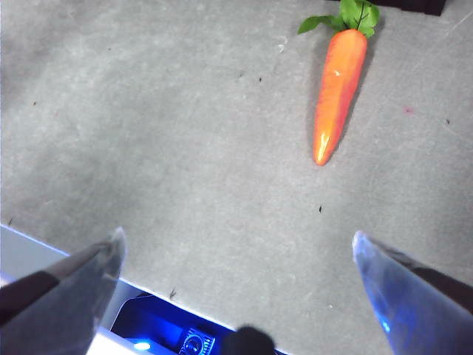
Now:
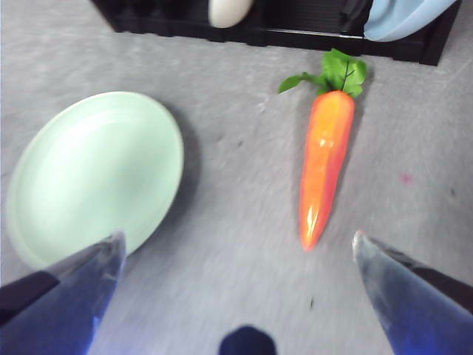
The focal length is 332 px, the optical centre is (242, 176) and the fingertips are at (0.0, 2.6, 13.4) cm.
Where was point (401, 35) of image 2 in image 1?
out of view
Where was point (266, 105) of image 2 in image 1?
[285, 46]
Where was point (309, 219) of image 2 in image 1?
[321, 139]
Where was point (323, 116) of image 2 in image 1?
[339, 51]
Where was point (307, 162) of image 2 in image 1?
[322, 91]
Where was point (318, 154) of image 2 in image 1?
[333, 84]
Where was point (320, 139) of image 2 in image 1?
[335, 72]
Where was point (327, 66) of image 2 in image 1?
[344, 10]
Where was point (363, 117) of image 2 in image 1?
[374, 58]
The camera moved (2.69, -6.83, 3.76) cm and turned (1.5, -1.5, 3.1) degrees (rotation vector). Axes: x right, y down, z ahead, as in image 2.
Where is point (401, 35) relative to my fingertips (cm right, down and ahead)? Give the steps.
Match in image 1: out of view, so can't triangulate
Depth: about 26.6 cm
Right of the camera: about 12.6 cm
Down from the camera: about -11.2 cm
From the fingertips = (right, down, depth) - fingertips = (12.6, -11.2, 26.6) - (0.0, 2.6, 13.4) = (12.6, -13.8, 13.2) cm
Would closing now pinch that exact spot? no
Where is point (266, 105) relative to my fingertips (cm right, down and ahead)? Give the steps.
Match in image 1: (285, 46)
Lens distortion: small
With the camera's turn undone = (285, 46) rotated by (-1.5, 1.5, -3.1) degrees = (287, 53)
Parallax in y = 53 - 105 = -52 px
Pixels from centre = 53 - 176 = -123 px
Depth = (focal length * move down - pixels from centre * move ahead) / parallax = (332 * (-6.83) - (-123) * 3.76) / (-52) = (-2267.56 - (-462.48)) / (-52) = -1805.08 / (-52) = 34.7 cm
Right of the camera = (x - centre x) * depth / focal length = (266 - 242) * 34.7 / 332 = 2.5 cm
Down from the camera = (y - centre y) * depth / focal length = (105 - 176) * 34.7 / 332 = -7.4 cm
From the fingertips = (right, down, depth) - fingertips = (2.5, -7.4, 34.7) - (0.0, 2.6, 13.4) = (2.5, -10.0, 21.3) cm
Would closing now pinch that exact spot? no
